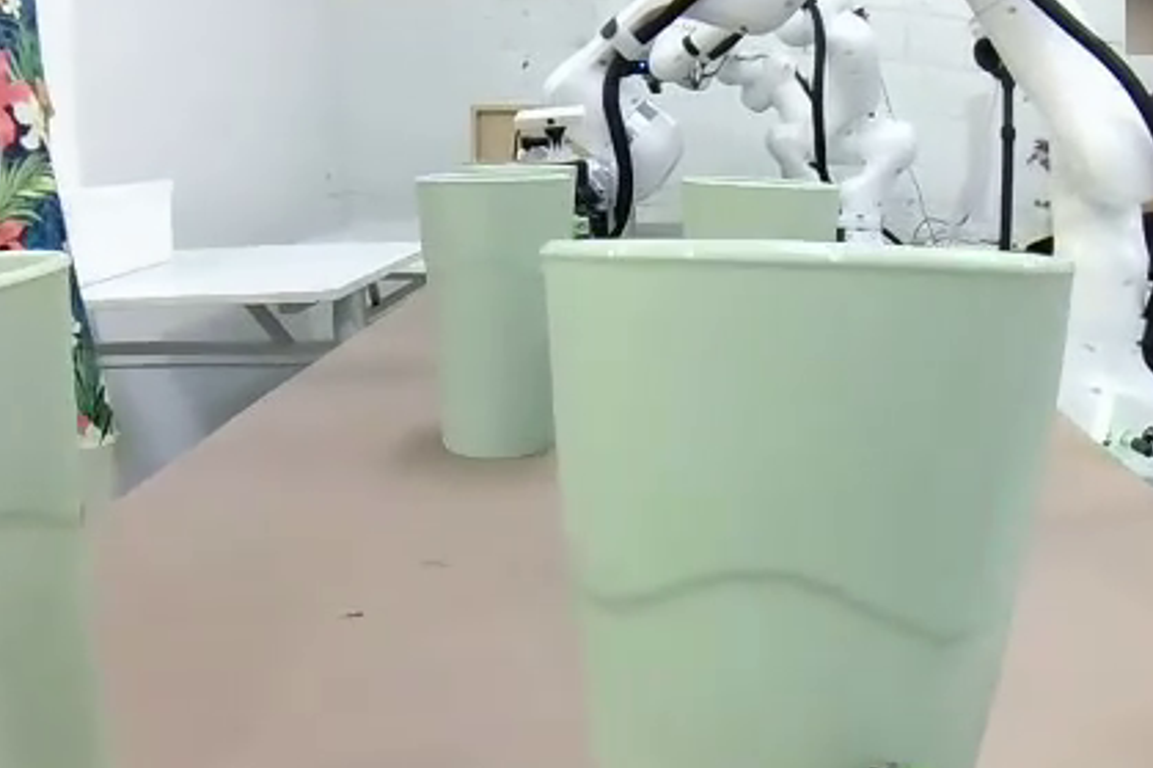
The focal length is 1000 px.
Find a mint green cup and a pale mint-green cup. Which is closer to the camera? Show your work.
Mint green cup: pixel (491, 218), depth: about 51.6 cm
Pale mint-green cup: pixel (804, 430), depth: about 10.9 cm
Compare the depths: 10.9 < 51.6
Closer: pale mint-green cup
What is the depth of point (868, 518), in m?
0.112
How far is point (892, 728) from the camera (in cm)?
13.1
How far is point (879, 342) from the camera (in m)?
0.103
